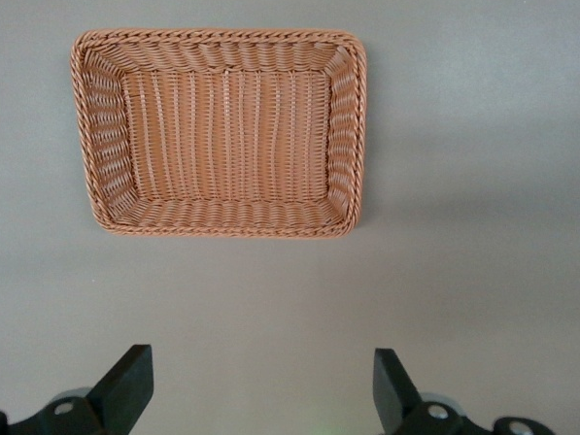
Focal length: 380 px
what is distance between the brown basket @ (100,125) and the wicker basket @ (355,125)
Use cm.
31.8 cm
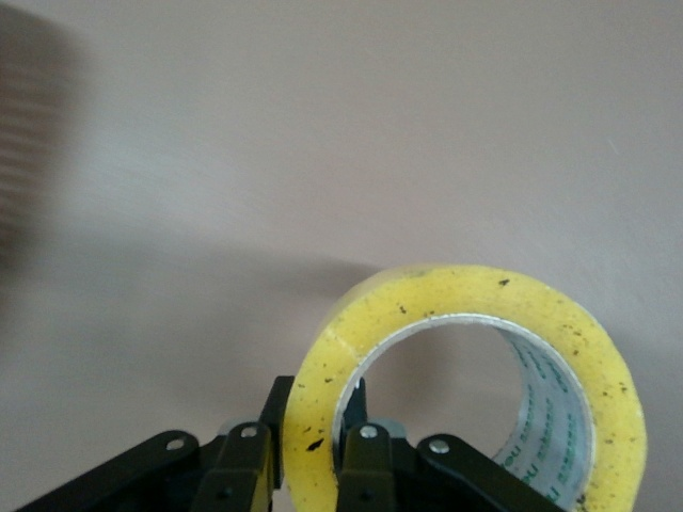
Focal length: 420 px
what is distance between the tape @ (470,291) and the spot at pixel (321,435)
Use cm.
6.3 cm
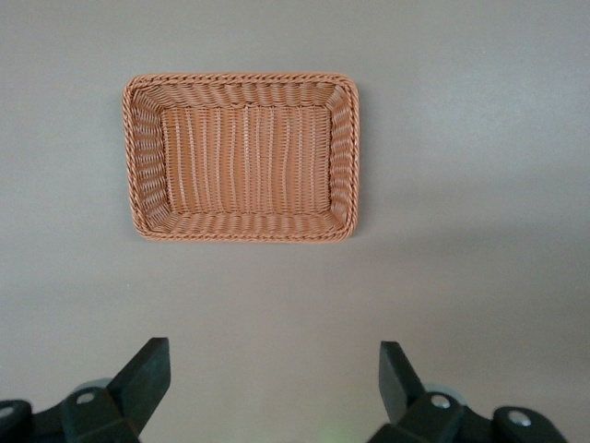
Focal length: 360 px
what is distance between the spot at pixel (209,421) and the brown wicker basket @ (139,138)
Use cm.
52.5 cm
